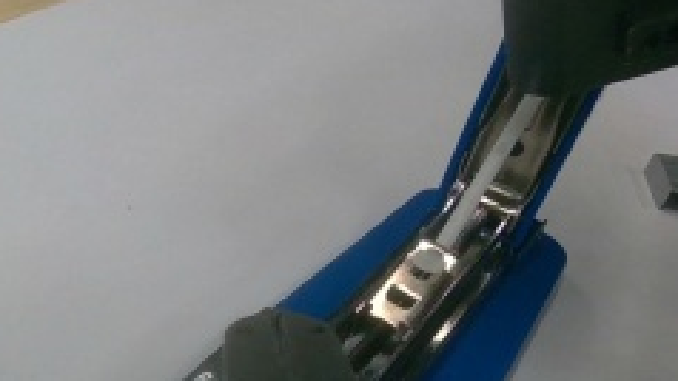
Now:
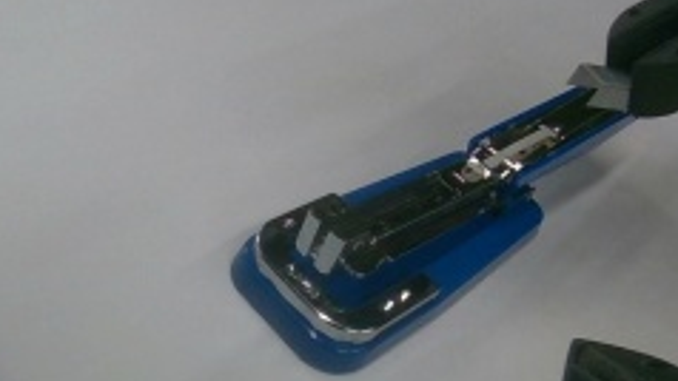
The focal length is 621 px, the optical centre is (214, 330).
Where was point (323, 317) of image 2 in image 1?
out of view
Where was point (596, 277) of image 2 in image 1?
[662, 319]
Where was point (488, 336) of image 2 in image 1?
out of view
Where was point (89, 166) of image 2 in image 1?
out of view
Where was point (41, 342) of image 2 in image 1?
out of view
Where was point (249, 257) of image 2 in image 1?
out of view
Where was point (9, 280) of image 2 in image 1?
out of view
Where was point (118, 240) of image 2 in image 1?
out of view
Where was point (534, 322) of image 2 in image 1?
out of view
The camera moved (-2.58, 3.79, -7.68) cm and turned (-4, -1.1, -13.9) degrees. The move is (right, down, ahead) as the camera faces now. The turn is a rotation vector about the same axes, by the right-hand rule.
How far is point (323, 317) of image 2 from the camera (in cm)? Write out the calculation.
Same point in image 1: out of view, so can't triangulate
Depth ≈ 19.0 cm
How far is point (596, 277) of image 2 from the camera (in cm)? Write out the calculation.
Same point in image 1: (662, 319)
Lens distortion: small
Without the rotation = (662, 319) rotated by (4, 1.1, 13.9) degrees = (674, 386)
Parallax in y = 386 - 277 = 109 px
Pixels from centre = 386 - 330 = 56 px
Depth = (focal length · move down - pixels from centre · move ahead) / parallax = (621 · 3.79 - 56 · (-7.68)) / 109 = (2353.59 - (-430.08)) / 109 = 2783.67 / 109 = 25.5 cm
